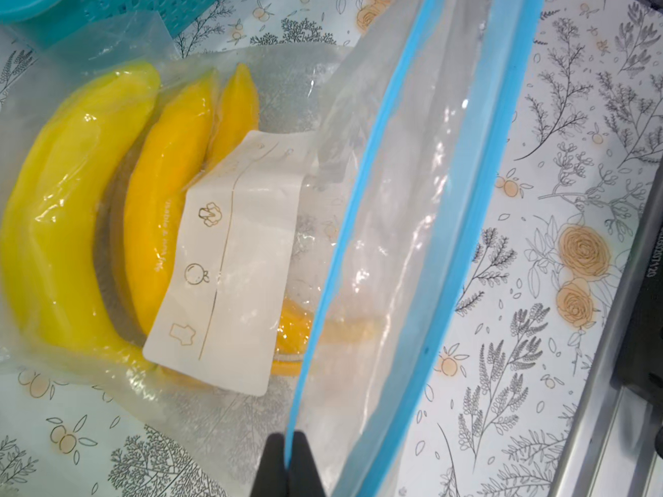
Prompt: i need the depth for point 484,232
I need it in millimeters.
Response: 271 millimeters

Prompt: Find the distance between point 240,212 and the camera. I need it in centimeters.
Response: 14.2 centimeters

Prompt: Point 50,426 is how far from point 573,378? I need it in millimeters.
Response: 330 millimeters

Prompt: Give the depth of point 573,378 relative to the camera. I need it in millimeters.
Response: 252 millimeters

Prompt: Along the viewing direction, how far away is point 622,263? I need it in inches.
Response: 11.2 inches

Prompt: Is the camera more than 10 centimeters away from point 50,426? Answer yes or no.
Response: yes

